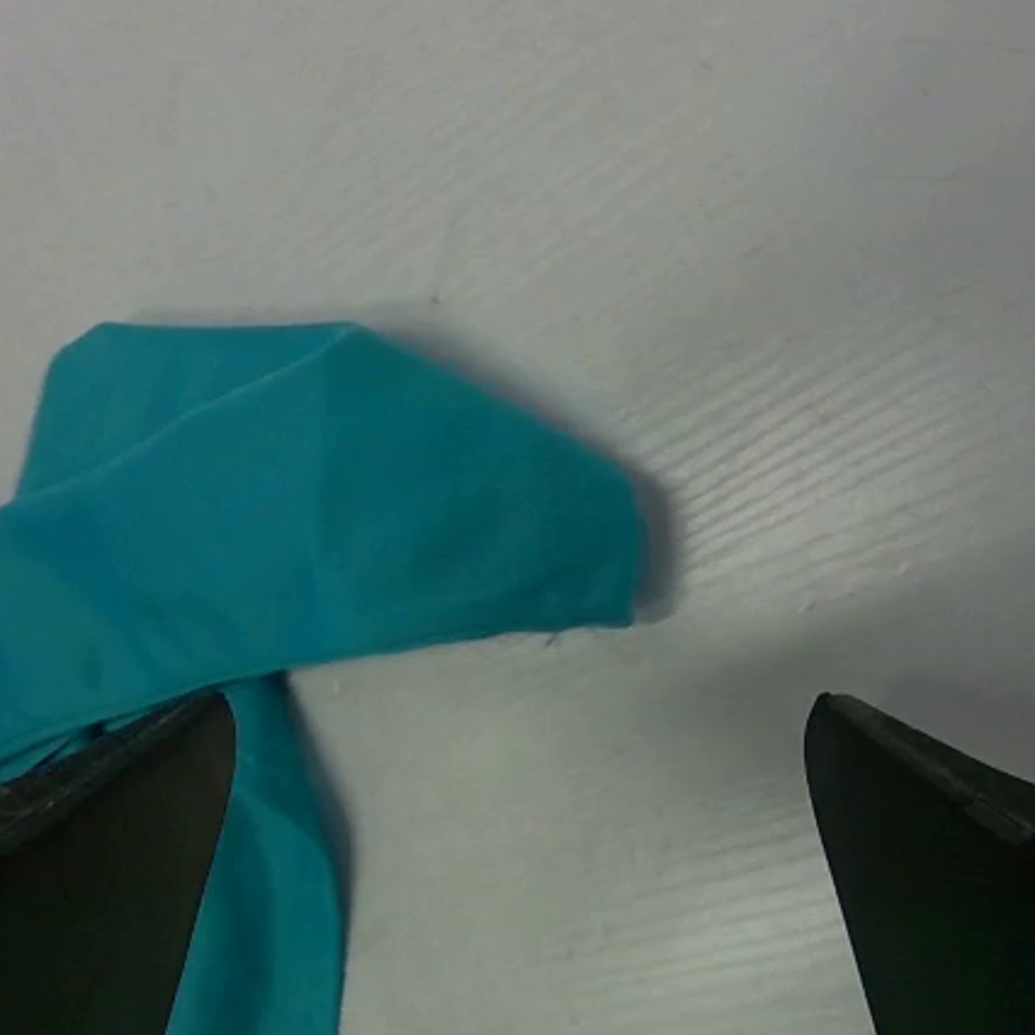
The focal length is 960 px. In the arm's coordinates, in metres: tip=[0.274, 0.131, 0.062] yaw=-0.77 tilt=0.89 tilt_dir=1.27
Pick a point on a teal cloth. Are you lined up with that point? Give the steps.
Teal cloth: pixel (246, 504)
Where the gripper would land, going straight down: (644, 645)
Error right in the image ≈ -0.082 m
Error up in the image ≈ 0.030 m
Image right, in the arm's axes = (cos(yaw), sin(yaw)) = (cos(-0.77), sin(-0.77)) = (0.718, -0.696)
Image up, in the arm's axes = (-sin(yaw), cos(yaw)) = (0.696, 0.718)
Move = error right · image right + error up · image up = -0.082 · (0.718, -0.696) + 0.030 · (0.696, 0.718) = (-0.038, 0.079) m
New position = tip + move = (0.274, 0.131) + (-0.038, 0.079) = (0.236, 0.210) m
Length of the move = √((-0.038)² + 0.079²) = 0.088 m
Lined up (within 0.02 m)? 0.088 ≥ 0.02, so no
